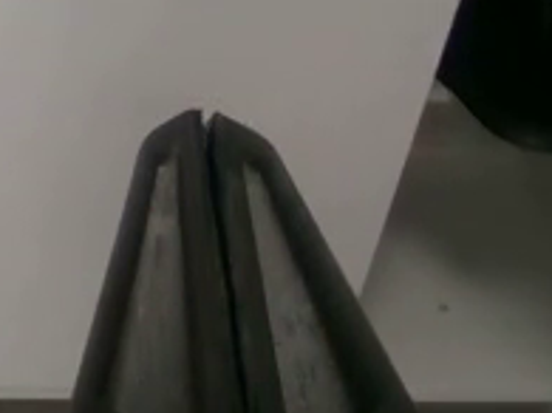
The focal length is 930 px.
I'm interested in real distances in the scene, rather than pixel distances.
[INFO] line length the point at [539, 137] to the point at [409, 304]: 23 cm
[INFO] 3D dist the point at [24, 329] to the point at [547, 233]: 47 cm
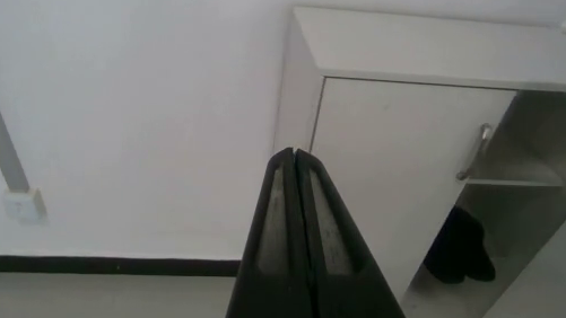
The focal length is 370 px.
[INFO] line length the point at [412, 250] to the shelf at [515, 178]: 23 cm
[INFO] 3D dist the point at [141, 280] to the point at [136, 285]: 2 cm
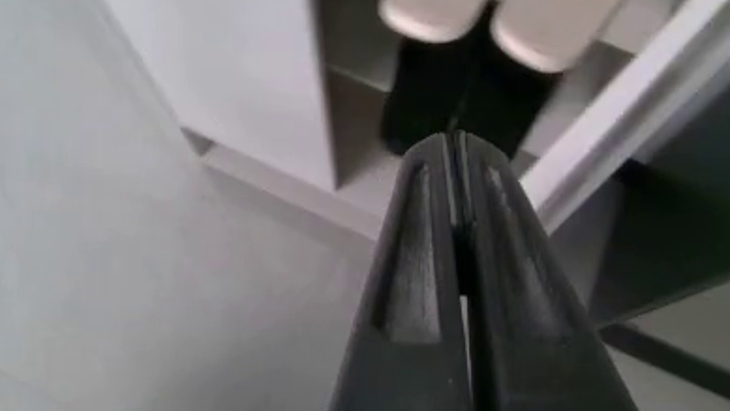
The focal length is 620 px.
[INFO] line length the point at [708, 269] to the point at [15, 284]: 115 cm
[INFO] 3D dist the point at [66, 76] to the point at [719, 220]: 117 cm
